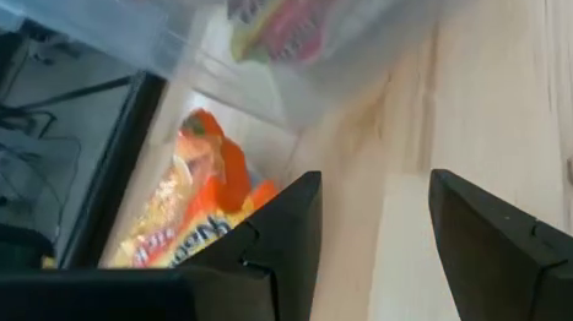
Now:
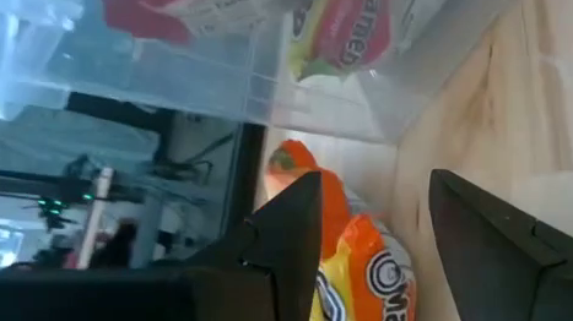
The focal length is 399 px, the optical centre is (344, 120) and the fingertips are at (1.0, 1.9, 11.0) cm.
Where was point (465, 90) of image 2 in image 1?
[363, 102]
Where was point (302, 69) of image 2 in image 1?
[243, 52]
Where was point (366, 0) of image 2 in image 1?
[310, 11]
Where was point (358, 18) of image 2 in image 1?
[300, 24]
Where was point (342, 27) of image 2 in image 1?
[286, 27]
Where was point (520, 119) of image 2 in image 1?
[401, 134]
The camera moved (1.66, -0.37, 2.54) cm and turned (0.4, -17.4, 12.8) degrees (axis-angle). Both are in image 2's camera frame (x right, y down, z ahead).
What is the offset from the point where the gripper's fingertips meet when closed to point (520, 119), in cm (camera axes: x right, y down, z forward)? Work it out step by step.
Match in image 1: (401, 134)
Lens distortion: small
Without the rotation = (401, 134) rotated by (-0.4, 17.4, -12.8) degrees = (536, 110)
Parallax in x = 536 - 520 = 16 px
Pixels from centre = 536 - 344 = 192 px
Depth = (focal length * move right - pixels from centre * move ahead) / parallax = (399 * 1.66 - 192 * 2.54) / 16 = (662.34 - 487.68) / 16 = 174.66 / 16 = 10.9 cm
Right of the camera = (x - centre x) * depth / focal length = (520 - 344) * 10.9 / 399 = 4.8 cm
Down from the camera = (y - centre y) * depth / focal length = (119 - 120) * 10.9 / 399 = 0.0 cm
Offset = (right, down, depth) - fingertips = (4.8, 0.0, 10.9) - (1.0, 1.9, 11.0) = (3.8, -1.9, -0.1) cm
Between the fingers? no
